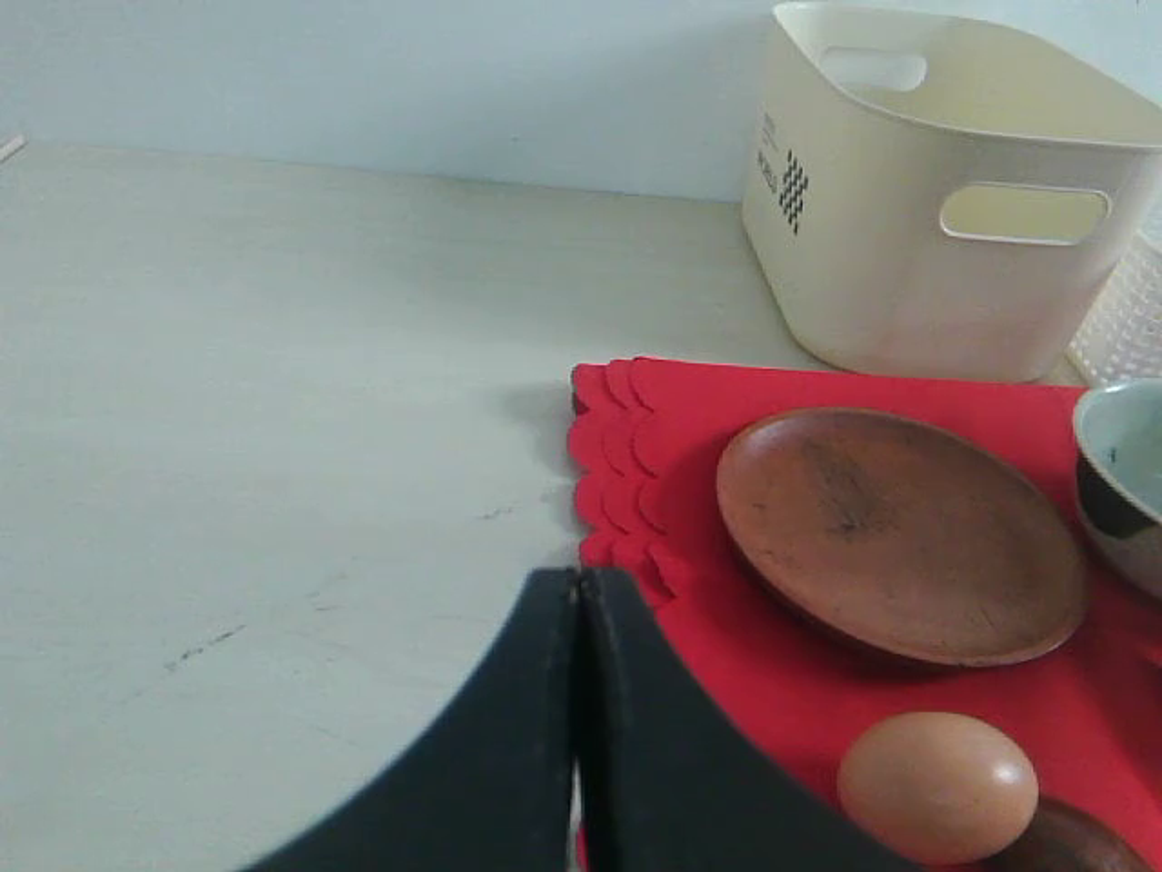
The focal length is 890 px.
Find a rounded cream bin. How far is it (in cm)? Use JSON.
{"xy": [954, 253], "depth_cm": 43.3}
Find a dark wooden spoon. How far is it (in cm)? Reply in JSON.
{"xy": [1063, 840], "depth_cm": 24.9}
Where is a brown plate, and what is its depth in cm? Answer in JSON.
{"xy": [905, 536], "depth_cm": 37.2}
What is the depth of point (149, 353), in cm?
44.8
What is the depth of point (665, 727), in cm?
7.9
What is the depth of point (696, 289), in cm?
55.1
